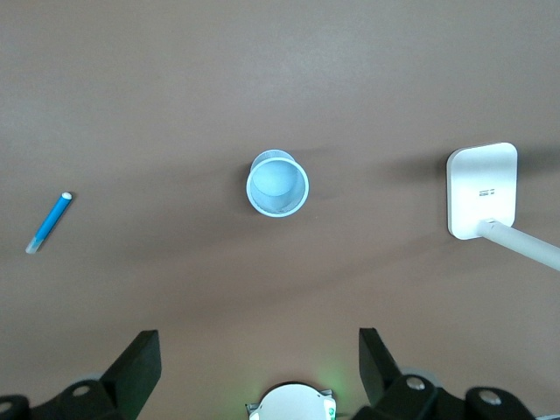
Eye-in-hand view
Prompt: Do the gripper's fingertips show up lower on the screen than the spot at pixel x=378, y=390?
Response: No.

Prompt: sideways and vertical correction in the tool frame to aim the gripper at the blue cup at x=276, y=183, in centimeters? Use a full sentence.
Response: It's 0.6 centimeters to the right and 5.9 centimeters up in the gripper's frame.

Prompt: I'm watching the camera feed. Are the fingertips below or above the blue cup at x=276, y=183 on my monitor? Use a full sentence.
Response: In the camera image, the fingertips are below the blue cup at x=276, y=183.

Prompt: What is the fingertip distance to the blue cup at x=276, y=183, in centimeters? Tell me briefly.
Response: It measures 43.0 centimeters.

